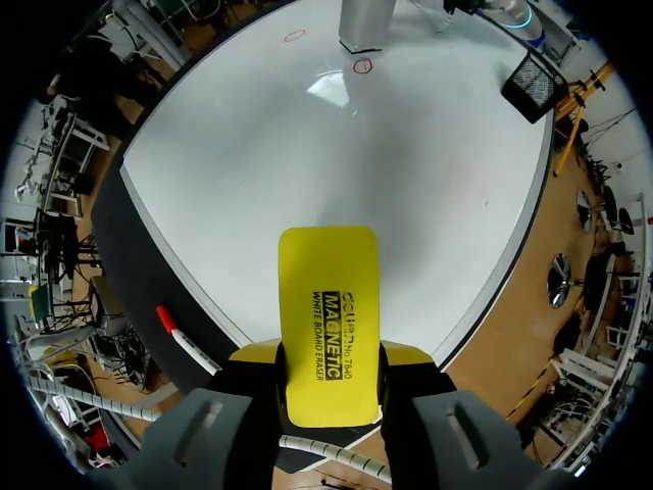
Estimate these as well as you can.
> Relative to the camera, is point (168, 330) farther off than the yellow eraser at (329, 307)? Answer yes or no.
Yes.
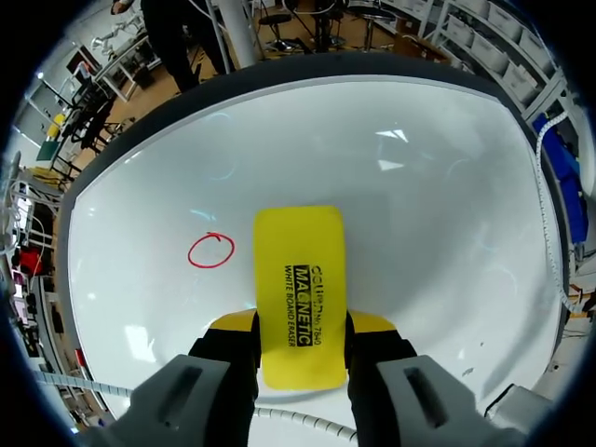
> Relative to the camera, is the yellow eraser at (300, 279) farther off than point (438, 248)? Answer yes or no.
No.
